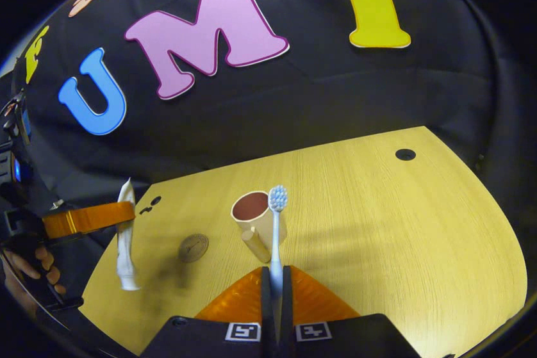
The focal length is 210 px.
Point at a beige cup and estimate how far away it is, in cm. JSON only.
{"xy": [243, 211], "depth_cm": 38.0}
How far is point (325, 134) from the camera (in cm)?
60.2
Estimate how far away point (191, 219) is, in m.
0.551
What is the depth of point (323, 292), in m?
0.097
